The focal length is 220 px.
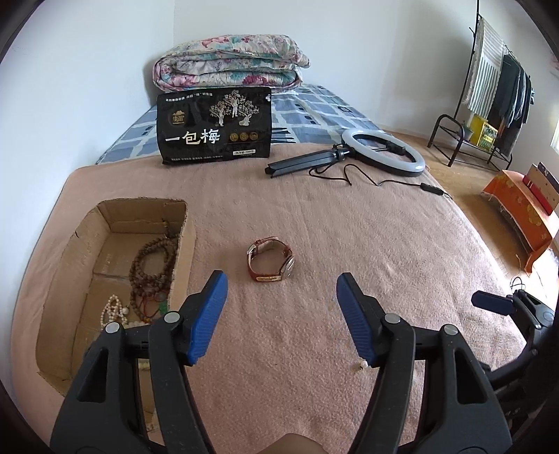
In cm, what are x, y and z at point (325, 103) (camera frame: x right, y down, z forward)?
(21.9, -56.5, 92.3)

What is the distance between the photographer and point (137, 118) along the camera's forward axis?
2.333 feet

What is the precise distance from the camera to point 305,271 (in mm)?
265

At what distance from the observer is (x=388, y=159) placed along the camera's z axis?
1.464ft

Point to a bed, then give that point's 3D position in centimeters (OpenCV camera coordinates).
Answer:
(314, 217), at (5.4, -0.4, 33.7)

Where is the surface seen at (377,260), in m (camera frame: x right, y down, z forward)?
(0.138, 0.058, 0.281)

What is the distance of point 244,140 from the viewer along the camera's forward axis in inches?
16.13

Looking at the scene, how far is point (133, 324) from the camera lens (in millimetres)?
181

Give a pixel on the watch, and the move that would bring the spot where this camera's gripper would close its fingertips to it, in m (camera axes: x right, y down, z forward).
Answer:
(271,263), offset (-0.011, 0.020, 0.140)

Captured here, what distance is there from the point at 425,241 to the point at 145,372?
445 millimetres

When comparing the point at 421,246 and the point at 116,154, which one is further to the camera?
the point at 116,154

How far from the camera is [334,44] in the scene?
1.11 meters

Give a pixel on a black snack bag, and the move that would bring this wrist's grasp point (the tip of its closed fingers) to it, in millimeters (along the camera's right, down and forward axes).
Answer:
[215,127], offset (-130, -219, 261)

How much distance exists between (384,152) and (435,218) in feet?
0.86

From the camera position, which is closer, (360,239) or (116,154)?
(360,239)

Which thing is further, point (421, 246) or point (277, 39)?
point (277, 39)

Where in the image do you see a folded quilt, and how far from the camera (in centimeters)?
(227, 63), 78.3 centimeters

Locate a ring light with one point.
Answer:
(383, 150)

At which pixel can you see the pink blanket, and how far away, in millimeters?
[349, 227], 326 millimeters

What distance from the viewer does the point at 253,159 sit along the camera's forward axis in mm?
443

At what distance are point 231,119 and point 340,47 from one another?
1364mm

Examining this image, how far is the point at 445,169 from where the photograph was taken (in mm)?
1306

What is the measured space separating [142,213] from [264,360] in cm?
24.5
